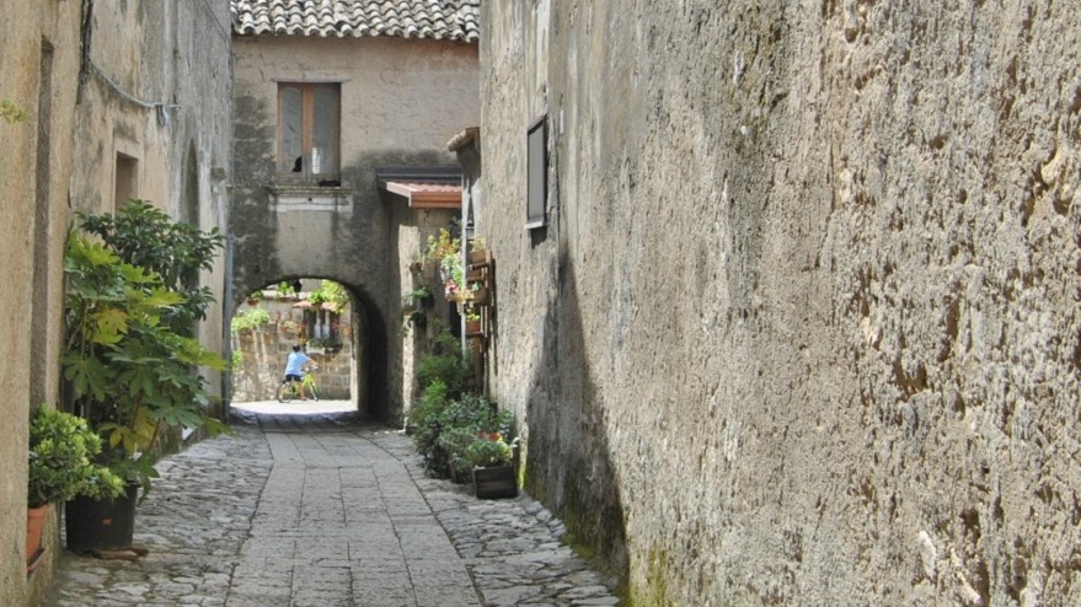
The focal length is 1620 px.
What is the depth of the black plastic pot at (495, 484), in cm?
1092.6
